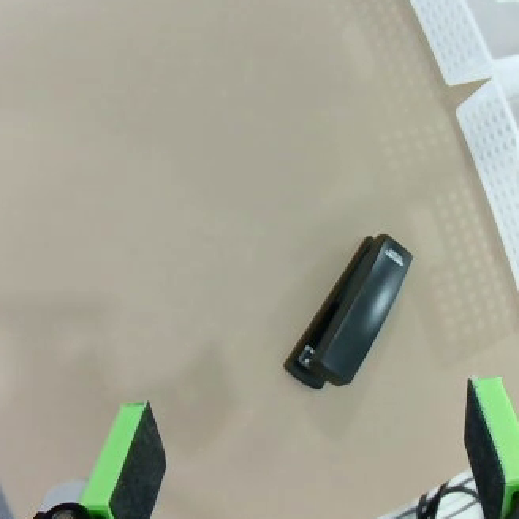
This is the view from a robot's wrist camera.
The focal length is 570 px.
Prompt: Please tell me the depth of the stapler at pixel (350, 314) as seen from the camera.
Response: Roughly 0.38 metres.

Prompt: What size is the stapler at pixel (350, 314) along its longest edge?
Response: It measures roughly 0.12 metres.

